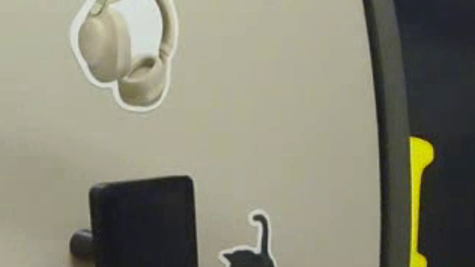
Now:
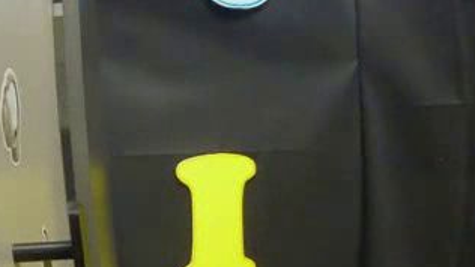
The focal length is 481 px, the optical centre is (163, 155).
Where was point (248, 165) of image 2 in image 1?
[428, 151]
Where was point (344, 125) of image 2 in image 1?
out of view
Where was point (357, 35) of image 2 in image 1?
out of view
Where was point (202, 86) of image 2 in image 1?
hidden
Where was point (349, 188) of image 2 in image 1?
out of view
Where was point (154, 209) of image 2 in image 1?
hidden
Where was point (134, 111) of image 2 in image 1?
hidden
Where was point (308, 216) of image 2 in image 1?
out of view
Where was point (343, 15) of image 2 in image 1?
out of view
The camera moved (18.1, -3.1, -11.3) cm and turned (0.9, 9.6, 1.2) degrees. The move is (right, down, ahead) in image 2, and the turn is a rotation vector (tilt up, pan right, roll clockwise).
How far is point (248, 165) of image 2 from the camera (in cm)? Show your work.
In image 1: (428, 151)
Lens distortion: too large to triangulate
Estimated depth: about 101.9 cm
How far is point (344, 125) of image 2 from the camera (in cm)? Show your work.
In image 1: out of view, so can't triangulate
Estimated depth: about 106.4 cm
